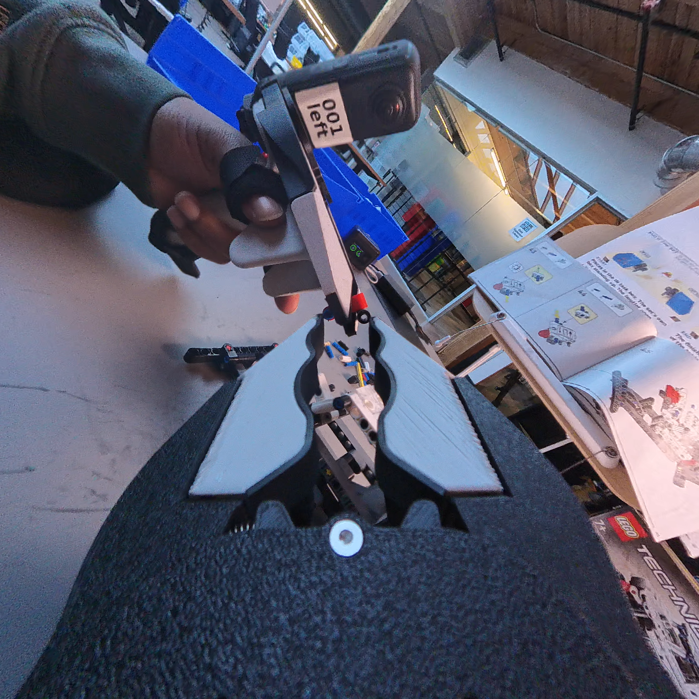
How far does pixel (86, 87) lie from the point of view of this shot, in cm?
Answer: Somewhere near 15.1 centimetres.
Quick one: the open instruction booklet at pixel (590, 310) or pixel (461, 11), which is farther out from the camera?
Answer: Pixel (461, 11) lies farther out.
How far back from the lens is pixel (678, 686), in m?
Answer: Around 0.302 metres.
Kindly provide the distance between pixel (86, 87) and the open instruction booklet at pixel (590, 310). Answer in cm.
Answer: Straight line: 49.9 centimetres.
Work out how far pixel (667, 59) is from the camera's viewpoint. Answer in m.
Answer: The camera is 2.967 metres from pixel (667, 59).
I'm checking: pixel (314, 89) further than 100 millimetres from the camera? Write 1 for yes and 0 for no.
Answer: 1
